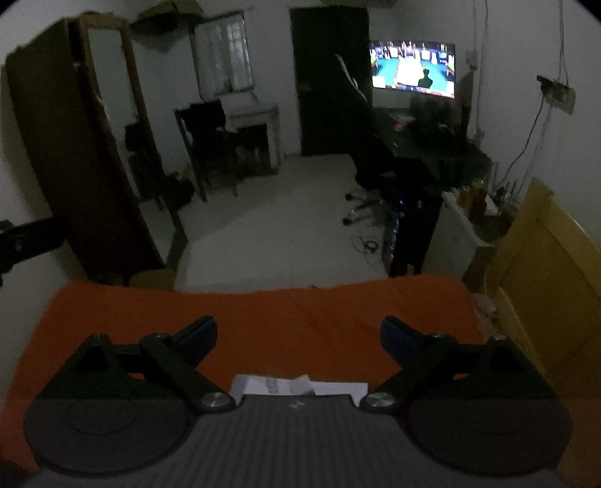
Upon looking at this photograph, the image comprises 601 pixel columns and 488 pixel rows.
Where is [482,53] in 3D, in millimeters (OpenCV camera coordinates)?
(959, -1075, 968)

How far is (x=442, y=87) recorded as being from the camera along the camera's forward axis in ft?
4.080

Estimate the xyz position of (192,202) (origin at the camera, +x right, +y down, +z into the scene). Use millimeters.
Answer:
(-1068, -507, 2570)

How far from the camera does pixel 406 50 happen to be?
1.246 m

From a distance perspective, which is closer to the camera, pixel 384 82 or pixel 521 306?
pixel 521 306

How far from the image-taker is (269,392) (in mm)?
759

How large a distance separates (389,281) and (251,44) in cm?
276.6

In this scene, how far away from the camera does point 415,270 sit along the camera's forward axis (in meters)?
1.483

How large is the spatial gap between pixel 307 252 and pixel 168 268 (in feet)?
2.955

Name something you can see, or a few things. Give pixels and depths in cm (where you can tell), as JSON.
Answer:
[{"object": "dark wardrobe", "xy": [75, 150], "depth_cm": 100.2}, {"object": "office chair", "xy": [372, 165], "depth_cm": 169.8}, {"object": "lit screen", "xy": [413, 70], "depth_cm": 129.6}, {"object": "yellow wooden panel", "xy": [545, 270]}, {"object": "white box", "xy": [301, 385]}, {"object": "orange table", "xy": [263, 319], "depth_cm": 96.1}]

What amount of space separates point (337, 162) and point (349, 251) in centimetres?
140.8

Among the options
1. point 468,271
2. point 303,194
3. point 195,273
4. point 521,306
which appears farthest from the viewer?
point 303,194

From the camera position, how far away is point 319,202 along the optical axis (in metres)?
2.293

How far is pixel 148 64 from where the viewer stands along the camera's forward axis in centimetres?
212.8

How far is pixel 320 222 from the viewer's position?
2100 mm

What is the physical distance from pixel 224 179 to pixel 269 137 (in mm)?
644

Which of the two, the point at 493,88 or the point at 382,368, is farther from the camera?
the point at 493,88

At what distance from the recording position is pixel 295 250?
6.213 ft
